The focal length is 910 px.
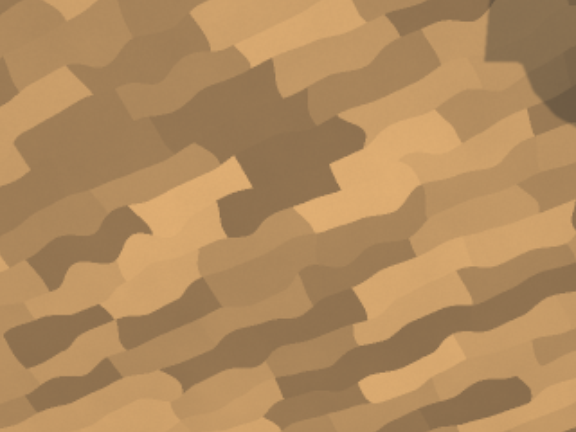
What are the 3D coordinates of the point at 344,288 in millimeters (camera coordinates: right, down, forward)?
(17, 21, 265)

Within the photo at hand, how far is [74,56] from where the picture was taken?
23.9 centimetres

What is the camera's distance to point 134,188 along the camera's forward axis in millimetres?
255

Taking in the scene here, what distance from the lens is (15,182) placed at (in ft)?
0.840

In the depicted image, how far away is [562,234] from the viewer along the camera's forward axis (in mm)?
254

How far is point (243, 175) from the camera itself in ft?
0.824

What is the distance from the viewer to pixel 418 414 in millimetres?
284

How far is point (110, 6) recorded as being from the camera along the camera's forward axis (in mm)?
233

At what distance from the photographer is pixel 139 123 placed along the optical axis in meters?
0.246

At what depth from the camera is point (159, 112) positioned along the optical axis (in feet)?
0.802

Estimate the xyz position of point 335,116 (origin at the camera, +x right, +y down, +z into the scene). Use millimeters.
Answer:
(13, -26, 242)
